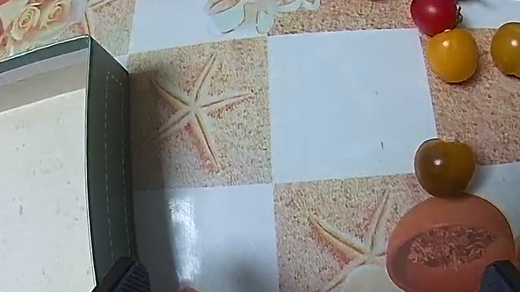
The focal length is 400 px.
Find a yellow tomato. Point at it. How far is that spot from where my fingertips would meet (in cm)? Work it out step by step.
Where the fingertips would meet: at (311, 249), depth ≈ 13.1 cm
Yellow tomato: at (453, 56), depth ≈ 14.6 cm
Ahead = object depth − fingertip depth = 14.6 − 13.1 = 1.5 cm
Right of the fingertips ≈ 5.6 cm
Down from the fingertips ≈ -7.0 cm
Total distance = √(ahead² + right² + down²) = √(1.5² + 5.6² + (-7.0)²) = 9.1 cm
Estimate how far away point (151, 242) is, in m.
0.146
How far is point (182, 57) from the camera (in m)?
0.166
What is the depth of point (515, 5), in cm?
17.0
